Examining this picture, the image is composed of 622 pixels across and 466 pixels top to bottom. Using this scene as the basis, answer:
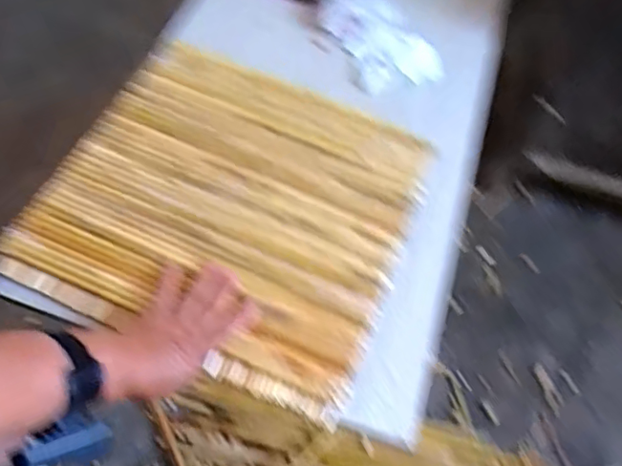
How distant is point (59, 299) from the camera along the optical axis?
57.3 cm

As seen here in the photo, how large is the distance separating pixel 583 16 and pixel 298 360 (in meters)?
0.728

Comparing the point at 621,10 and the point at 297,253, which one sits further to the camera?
the point at 621,10

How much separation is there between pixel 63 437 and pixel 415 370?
0.338 m

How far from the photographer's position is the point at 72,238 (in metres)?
0.602

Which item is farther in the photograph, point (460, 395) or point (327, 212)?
point (460, 395)

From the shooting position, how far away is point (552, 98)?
1004 mm

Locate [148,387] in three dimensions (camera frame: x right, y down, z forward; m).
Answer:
(-0.142, 0.135, 0.488)

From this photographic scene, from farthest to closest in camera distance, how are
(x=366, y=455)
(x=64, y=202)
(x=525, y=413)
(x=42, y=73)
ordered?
(x=42, y=73), (x=525, y=413), (x=366, y=455), (x=64, y=202)

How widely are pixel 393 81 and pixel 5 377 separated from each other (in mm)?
643

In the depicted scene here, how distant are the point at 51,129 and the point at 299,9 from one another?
84.8 cm

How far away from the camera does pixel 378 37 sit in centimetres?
85.7

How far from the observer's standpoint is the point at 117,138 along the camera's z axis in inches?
26.53

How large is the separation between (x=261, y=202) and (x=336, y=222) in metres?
0.090

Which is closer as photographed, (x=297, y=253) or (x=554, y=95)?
(x=297, y=253)

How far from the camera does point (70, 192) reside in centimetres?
62.2

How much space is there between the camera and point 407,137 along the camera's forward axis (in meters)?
0.732

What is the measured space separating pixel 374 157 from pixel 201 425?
45.2cm

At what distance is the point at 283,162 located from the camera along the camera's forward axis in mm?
688

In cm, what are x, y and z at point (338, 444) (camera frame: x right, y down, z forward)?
(3.8, 29.3, 79.1)

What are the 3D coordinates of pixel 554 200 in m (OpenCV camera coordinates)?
(0.464, -0.063, 1.114)

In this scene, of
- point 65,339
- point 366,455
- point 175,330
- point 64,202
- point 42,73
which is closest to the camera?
point 65,339

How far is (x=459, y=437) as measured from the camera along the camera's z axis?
84.0 centimetres
